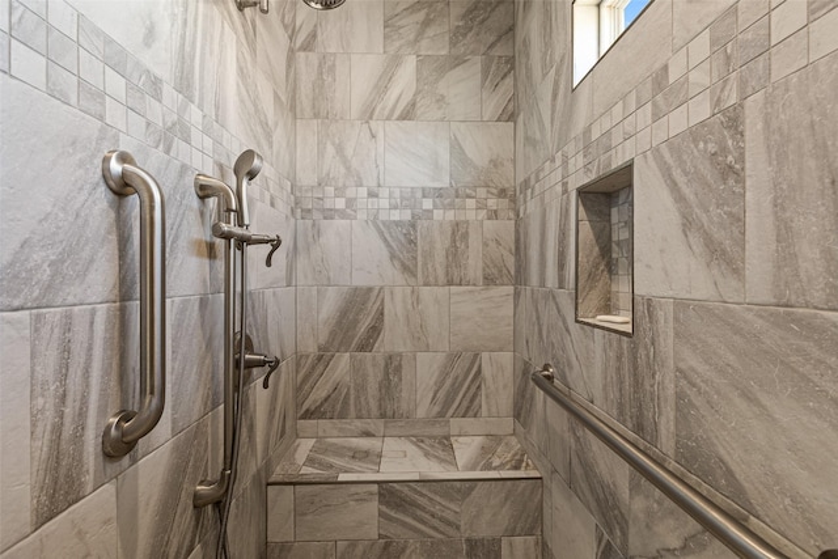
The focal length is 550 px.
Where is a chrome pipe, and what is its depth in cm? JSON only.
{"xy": [149, 305], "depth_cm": 89.5}
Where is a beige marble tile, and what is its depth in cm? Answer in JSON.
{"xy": [681, 216], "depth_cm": 94.8}
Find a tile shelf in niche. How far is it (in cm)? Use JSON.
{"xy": [605, 252], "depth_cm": 145.0}
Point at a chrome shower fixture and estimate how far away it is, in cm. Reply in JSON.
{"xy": [242, 182], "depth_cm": 129.9}
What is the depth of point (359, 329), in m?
2.103
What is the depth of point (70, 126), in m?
0.815
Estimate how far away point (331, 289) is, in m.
2.107
